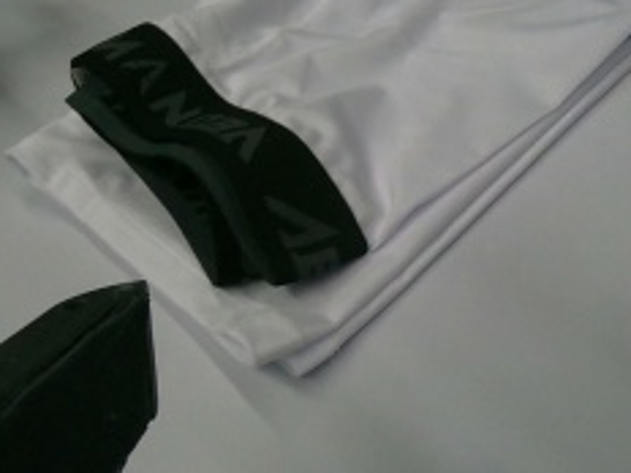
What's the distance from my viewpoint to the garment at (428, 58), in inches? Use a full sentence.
The distance between the lens and the garment at (428, 58) is 10.5 in.
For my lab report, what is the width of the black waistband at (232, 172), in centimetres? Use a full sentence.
To grasp the black waistband at (232, 172), the gripper must open about 4.7 cm.
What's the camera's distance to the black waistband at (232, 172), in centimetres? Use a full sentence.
The camera is separated from the black waistband at (232, 172) by 19.1 cm.
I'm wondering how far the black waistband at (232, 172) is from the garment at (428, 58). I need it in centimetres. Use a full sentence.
The 3D distance between the garment at (428, 58) and the black waistband at (232, 172) comes to 11.9 cm.
